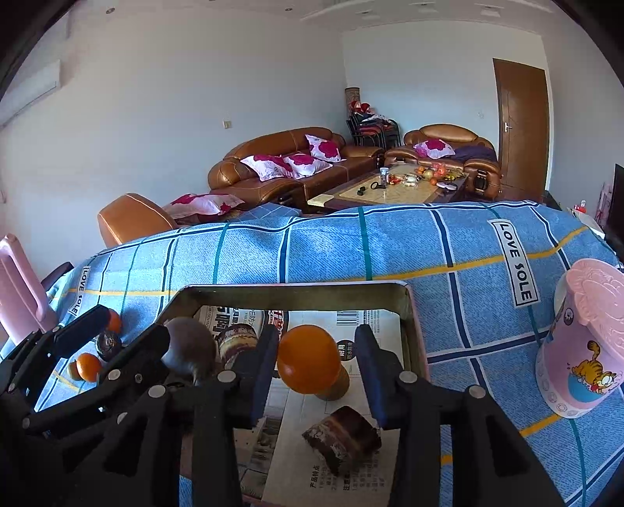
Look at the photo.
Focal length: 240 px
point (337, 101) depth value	335 cm
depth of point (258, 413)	7 cm
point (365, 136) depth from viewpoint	329 cm
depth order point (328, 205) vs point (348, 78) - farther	point (348, 78)
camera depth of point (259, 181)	198 cm
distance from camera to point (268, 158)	209 cm
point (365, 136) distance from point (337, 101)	88 cm
